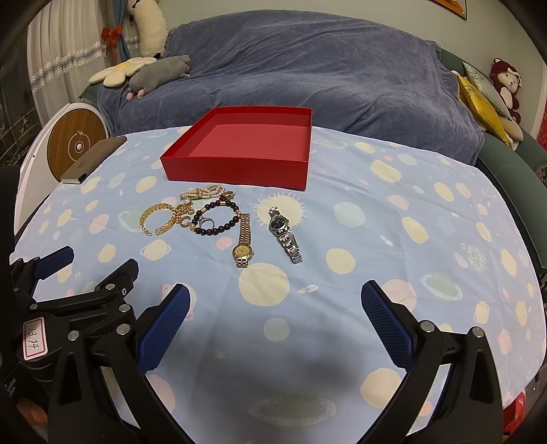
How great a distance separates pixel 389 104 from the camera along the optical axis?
2.349ft

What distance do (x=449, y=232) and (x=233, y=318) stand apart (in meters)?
0.33

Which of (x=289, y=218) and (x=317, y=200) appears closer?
(x=289, y=218)

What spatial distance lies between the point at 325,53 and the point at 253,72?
44.2cm

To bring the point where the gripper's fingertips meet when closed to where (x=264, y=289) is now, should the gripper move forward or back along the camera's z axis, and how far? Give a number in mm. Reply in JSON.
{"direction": "forward", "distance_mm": 78}

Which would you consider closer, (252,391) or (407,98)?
(252,391)

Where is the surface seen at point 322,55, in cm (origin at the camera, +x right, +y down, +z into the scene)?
(27.8, -95.5, 90.6)

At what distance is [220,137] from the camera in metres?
0.43

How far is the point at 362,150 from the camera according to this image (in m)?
0.40

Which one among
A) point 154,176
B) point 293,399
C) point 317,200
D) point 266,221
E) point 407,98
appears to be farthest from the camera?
point 407,98

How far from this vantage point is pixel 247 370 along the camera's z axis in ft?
0.50

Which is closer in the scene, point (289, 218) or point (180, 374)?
point (180, 374)

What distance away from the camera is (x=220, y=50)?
3.385 feet

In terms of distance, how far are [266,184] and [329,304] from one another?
7.60 inches

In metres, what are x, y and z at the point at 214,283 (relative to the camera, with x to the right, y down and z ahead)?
(-0.062, 0.066, 0.211)

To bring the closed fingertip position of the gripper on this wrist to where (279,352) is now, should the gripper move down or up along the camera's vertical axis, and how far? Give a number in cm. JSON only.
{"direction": "down", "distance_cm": 8.1}

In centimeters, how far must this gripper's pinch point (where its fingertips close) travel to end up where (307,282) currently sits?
9.2

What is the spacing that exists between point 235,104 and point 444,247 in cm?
91.0

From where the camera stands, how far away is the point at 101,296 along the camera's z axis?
8.9cm

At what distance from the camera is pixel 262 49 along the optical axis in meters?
0.94

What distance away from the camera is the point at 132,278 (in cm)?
13.6

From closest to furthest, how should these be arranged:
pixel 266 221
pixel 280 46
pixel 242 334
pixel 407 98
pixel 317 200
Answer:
pixel 242 334 → pixel 266 221 → pixel 317 200 → pixel 407 98 → pixel 280 46

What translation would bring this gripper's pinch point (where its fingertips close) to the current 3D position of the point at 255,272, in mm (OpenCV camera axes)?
(-21, 18, 91)

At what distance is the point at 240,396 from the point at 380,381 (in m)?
0.13

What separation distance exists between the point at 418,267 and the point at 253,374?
0.22 metres

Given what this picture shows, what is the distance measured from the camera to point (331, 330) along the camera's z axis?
0.17 metres

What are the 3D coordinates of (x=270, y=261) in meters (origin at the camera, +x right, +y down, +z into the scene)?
(-0.003, 0.044, 0.229)
